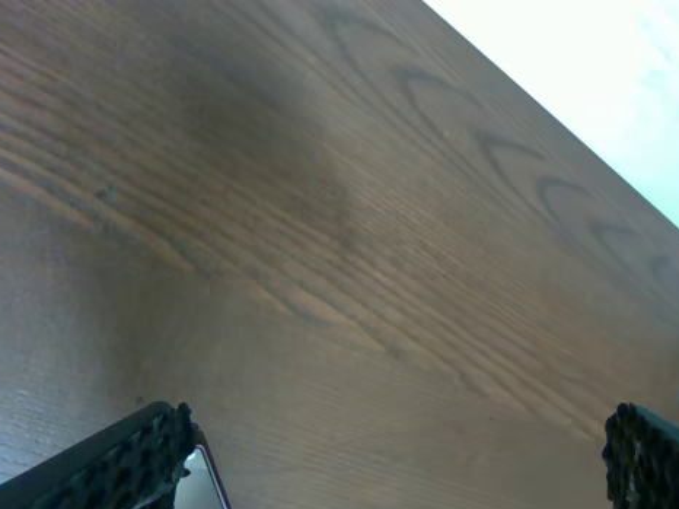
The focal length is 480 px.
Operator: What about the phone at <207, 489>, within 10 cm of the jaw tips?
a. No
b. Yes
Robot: a
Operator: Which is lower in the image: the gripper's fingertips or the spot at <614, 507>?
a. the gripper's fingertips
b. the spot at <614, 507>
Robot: b
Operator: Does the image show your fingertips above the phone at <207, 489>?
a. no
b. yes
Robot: b
